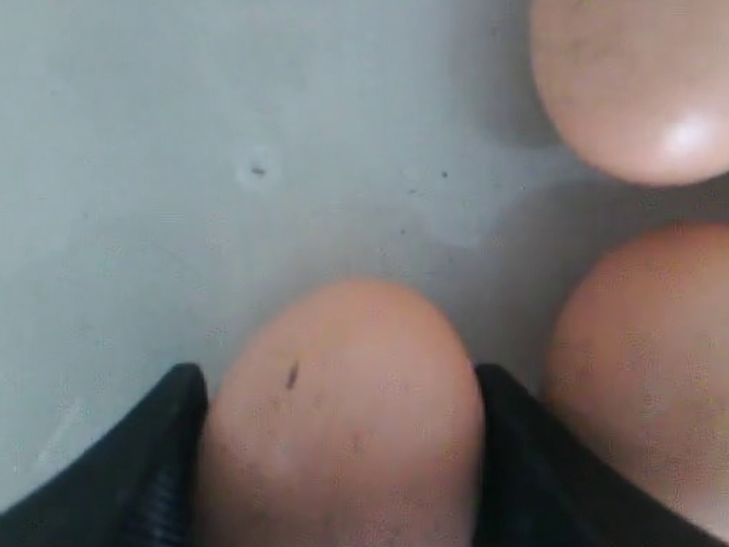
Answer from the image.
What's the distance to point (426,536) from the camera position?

93 mm

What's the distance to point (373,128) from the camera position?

125 mm

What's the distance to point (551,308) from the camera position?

139 mm

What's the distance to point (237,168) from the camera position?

123 mm

